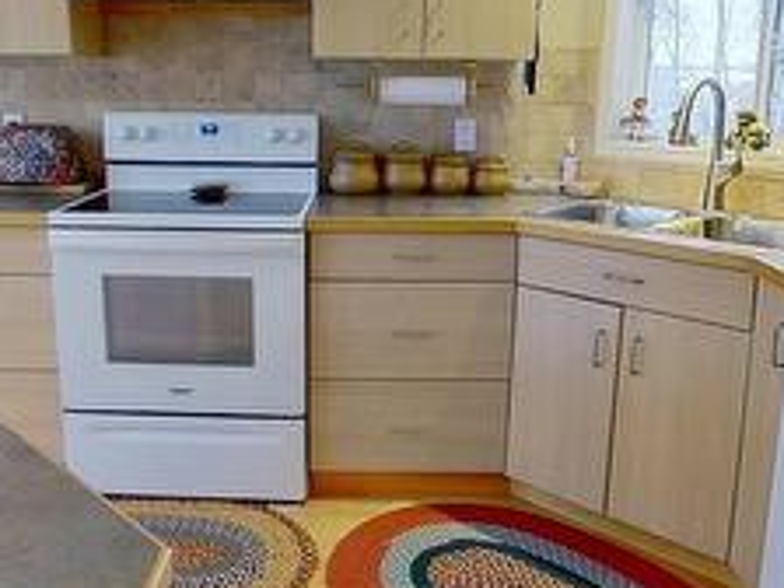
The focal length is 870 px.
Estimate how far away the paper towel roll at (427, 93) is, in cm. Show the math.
Edge pixels: (376, 92), (468, 92)
Actual span ≈ 31.5 cm
Apparent span = 468 − 376 = 92 px
Distance from the camera = focal length × actual span ÷ apparent span = 870 × 31.5 ÷ 92 = 297.9 cm
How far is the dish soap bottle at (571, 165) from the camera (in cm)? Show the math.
Edge pixels: (570, 136), (570, 194)
Actual span ≈ 20.0 cm
Apparent span = 194 − 136 = 58 px
Distance from the camera = focal length × actual span ÷ apparent span = 870 × 20.0 ÷ 58 = 300.0 cm
